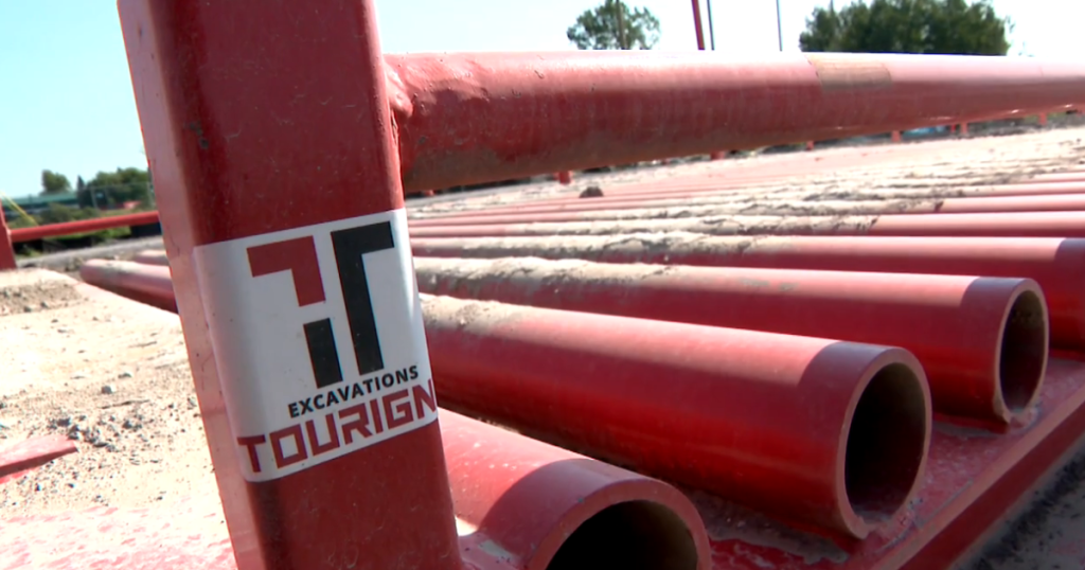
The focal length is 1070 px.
### Is the white sticker label small enough across to fit a 1.7 inches opening? Answer yes or no.
No.

### From this vantage point, how far off is the white sticker label? Measure in inches. Just the number.
17.2

